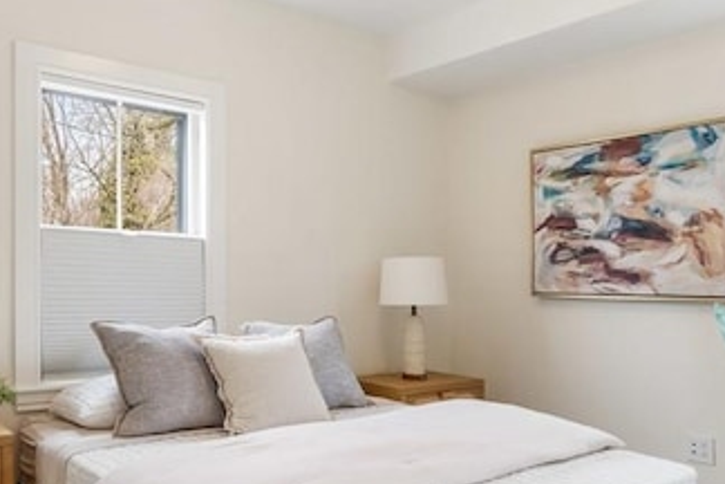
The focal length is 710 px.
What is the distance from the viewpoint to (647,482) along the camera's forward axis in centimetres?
209

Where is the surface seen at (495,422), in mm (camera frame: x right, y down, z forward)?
(477, 653, 2532)

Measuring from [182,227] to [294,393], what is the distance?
4.10ft

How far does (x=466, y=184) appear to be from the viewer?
14.7 feet

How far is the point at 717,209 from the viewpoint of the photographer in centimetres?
324

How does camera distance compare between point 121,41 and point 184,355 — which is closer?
point 184,355

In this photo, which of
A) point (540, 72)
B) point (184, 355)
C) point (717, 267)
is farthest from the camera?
point (540, 72)

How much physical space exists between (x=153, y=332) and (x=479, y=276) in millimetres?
2215

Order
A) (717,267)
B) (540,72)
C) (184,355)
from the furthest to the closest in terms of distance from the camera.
(540,72), (717,267), (184,355)

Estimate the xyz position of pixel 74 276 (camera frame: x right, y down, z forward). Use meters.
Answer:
(-1.28, 0.16, 3.10)

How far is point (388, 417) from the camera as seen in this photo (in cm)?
262

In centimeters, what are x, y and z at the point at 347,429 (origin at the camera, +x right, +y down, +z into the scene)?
(-5, 65, 242)

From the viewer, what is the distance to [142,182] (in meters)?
3.43

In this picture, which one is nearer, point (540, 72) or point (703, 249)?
point (703, 249)

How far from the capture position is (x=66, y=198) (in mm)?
3173

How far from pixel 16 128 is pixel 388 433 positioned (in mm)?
1983

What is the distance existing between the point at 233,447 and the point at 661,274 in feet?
7.41

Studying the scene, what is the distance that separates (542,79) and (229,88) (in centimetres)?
174

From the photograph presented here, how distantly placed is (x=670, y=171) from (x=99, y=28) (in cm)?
273

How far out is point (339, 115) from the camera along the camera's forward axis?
4082mm

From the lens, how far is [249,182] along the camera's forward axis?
3.67 m

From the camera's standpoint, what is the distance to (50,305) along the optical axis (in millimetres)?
3013

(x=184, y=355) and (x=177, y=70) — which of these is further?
(x=177, y=70)
